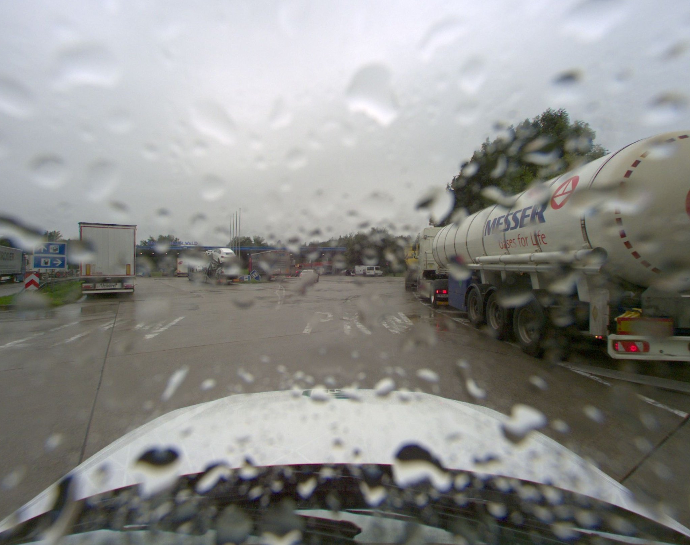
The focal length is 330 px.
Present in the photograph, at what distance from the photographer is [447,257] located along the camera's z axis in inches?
477

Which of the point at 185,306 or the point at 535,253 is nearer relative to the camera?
the point at 535,253

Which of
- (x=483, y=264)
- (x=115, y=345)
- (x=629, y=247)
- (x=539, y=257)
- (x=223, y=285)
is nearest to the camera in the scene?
(x=629, y=247)

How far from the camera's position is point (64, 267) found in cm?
1791

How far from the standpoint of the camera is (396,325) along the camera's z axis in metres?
8.68

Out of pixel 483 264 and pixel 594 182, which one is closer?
pixel 594 182

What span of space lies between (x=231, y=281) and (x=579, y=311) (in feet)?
100

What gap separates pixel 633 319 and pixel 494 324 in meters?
3.44

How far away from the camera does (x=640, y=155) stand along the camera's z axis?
4.28 meters

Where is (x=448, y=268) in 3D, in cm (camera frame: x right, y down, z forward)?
(357, -16, 1169)

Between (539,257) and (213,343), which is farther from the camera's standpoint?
(213,343)

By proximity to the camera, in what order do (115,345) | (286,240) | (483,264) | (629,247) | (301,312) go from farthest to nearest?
1. (286,240)
2. (301,312)
3. (483,264)
4. (115,345)
5. (629,247)

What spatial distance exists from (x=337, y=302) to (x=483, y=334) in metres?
7.64

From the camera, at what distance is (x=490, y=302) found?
7520mm

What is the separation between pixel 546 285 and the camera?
20.9 ft

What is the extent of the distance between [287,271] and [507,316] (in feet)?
121

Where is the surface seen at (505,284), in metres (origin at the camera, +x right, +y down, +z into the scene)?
(3.64, 0.28, 7.75)

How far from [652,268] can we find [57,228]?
21.4 meters

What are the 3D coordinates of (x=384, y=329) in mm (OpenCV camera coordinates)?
(909, 1354, 7893)

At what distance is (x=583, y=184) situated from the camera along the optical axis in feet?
15.9

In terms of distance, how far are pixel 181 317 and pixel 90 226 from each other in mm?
11190

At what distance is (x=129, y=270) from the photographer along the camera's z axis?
17.2 m

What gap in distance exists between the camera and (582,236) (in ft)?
15.8
